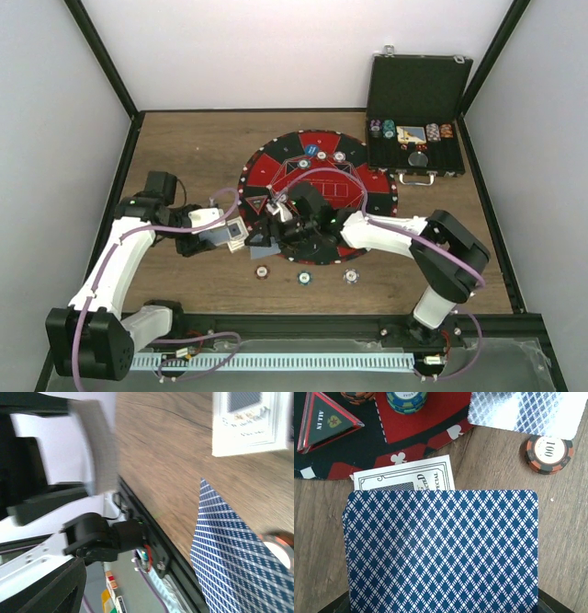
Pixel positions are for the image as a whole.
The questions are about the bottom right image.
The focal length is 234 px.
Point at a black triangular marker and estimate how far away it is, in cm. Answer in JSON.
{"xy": [325, 417], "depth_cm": 22.8}
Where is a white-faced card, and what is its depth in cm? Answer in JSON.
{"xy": [402, 477], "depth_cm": 20.7}
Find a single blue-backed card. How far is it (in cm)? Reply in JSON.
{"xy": [531, 397], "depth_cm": 12.8}
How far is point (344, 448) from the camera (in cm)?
23.0
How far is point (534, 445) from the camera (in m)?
0.208
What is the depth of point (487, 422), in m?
0.136
